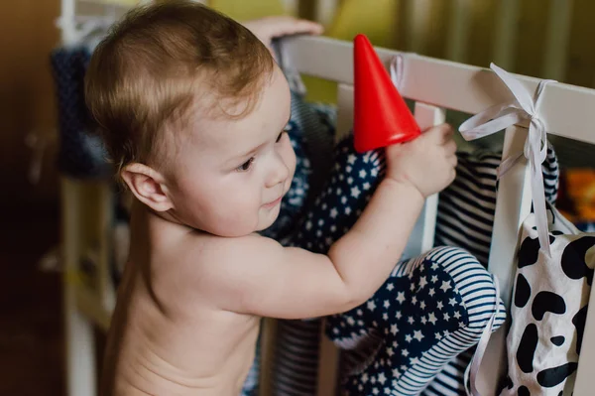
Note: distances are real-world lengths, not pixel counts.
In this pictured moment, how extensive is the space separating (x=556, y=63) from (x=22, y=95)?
75.4 inches

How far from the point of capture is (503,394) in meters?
0.75

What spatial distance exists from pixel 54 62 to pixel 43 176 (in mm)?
1583

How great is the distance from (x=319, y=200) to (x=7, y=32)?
203cm

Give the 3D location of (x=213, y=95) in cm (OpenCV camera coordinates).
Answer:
(-8, -10, 70)

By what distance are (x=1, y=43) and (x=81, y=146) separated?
4.97 ft

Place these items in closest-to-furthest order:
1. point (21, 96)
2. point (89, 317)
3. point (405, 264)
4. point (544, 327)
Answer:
point (544, 327), point (405, 264), point (89, 317), point (21, 96)

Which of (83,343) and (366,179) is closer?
(366,179)

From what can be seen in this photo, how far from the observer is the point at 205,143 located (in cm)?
72

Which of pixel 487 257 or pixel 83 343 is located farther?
pixel 83 343

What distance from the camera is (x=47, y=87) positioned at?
104 inches

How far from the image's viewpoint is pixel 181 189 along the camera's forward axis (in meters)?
0.75

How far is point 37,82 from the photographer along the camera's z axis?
8.59ft

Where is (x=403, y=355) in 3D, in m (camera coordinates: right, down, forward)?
(0.11, 0.17, 0.79)

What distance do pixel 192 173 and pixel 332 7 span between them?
67 cm

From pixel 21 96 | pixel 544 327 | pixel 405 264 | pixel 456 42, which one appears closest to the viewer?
pixel 544 327

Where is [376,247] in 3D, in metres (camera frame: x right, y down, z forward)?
(0.08, 0.05, 0.78)

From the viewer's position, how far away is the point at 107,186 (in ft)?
4.59

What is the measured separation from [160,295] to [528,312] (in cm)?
40

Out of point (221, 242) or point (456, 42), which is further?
point (456, 42)

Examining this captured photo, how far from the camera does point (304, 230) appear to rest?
900mm

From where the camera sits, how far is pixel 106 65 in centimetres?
75

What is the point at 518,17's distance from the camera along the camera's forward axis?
1.42 meters
